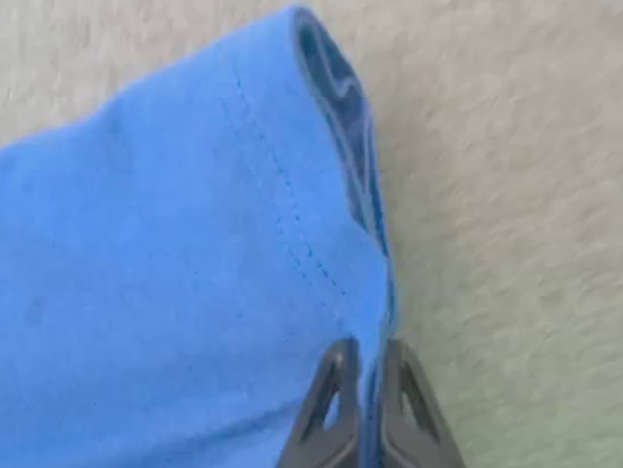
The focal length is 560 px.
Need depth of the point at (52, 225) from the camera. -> It's 13.2 centimetres away.
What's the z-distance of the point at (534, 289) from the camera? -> The camera is 10.8 centimetres from the point at (534, 289).
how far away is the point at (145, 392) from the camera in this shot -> 11.6 centimetres, roughly.
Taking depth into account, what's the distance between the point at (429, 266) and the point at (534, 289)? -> It comes to 2.2 centimetres.
